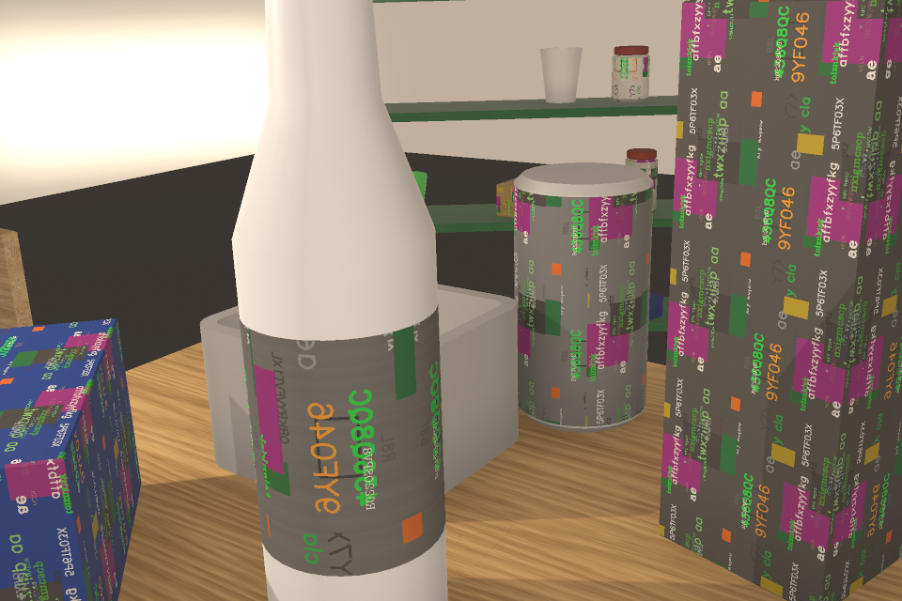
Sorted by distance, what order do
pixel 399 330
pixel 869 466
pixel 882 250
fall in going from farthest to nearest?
1. pixel 869 466
2. pixel 882 250
3. pixel 399 330

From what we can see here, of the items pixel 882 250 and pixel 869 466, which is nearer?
pixel 882 250

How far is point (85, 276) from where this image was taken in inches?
132.79

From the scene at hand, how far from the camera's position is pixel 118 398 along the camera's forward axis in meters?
0.384

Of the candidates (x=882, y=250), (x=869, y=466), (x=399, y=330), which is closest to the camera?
(x=399, y=330)

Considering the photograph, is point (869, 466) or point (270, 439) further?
point (869, 466)

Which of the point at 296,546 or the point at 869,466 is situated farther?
the point at 869,466

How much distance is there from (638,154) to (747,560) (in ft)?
5.432

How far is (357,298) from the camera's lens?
0.259 meters

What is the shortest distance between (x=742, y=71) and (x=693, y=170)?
0.123 feet

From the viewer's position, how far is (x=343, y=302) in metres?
0.259

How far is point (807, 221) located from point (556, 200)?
0.490 feet

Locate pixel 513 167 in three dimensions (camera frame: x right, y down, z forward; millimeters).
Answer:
(344, -731, 5235)

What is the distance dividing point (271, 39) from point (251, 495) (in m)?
0.223

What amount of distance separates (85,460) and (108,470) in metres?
0.042

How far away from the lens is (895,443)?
329 mm

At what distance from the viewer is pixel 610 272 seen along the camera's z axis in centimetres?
43.5

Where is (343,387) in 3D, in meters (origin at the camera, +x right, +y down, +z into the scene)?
(-0.030, 0.024, 0.266)

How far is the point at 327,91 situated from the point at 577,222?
0.196 metres

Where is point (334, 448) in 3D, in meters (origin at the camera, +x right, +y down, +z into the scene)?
(-0.033, 0.042, 0.271)

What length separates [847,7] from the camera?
0.270 meters

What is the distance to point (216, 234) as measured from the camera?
393.0 cm

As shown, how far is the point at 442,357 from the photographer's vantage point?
392mm
